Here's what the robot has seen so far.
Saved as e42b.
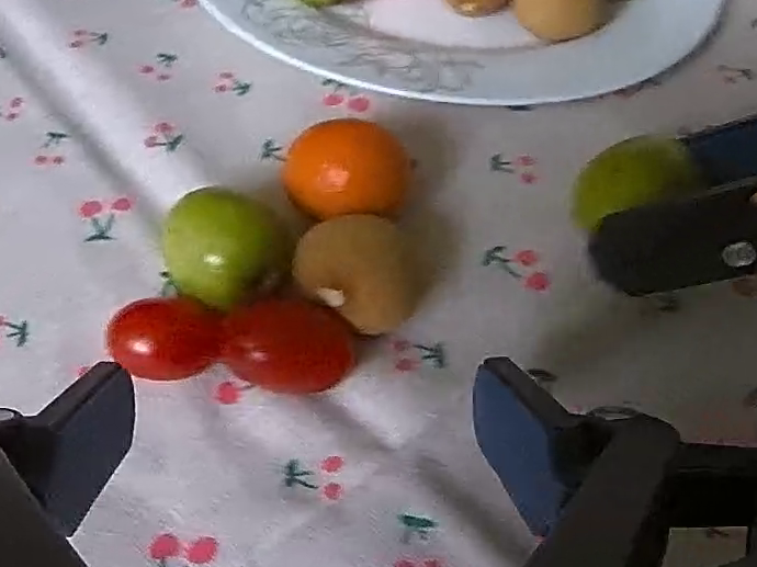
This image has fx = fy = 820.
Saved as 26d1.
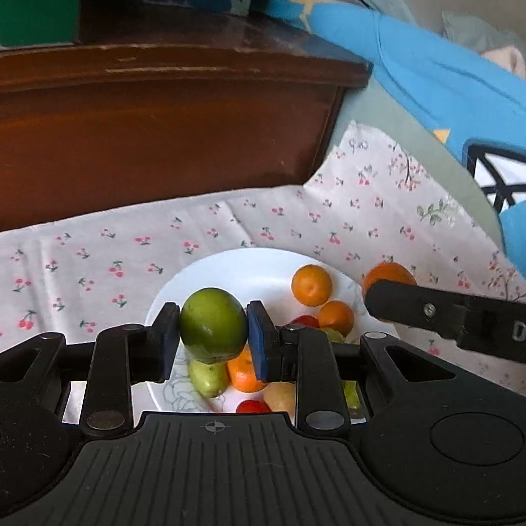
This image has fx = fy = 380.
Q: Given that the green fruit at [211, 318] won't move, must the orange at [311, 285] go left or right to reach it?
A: left
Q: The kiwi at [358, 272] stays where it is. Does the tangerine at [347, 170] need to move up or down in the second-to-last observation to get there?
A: down
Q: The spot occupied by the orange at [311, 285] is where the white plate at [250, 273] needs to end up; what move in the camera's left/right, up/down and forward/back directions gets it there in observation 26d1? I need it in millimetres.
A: right 47 millimetres / down 6 millimetres / back 28 millimetres
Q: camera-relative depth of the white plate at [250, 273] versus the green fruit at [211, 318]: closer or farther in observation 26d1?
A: farther
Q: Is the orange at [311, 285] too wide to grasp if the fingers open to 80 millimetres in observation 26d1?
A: nope
